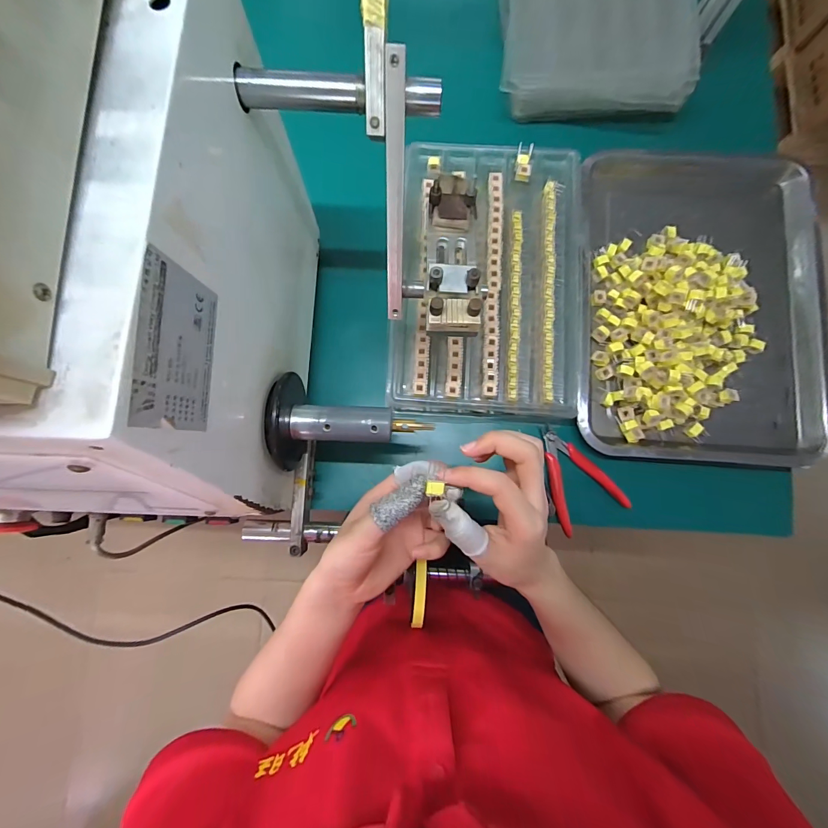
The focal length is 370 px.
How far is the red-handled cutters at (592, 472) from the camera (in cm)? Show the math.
Edge pixels: (543, 434), (630, 508)
Real size ≈ 13.3 cm
Size in pixels = √((630 - 543)² + (508 - 434)²) = 114 px
Distance from the camera = focal length · real size / size in pixels = 370 · 13.3 / 114 = 43.2 cm
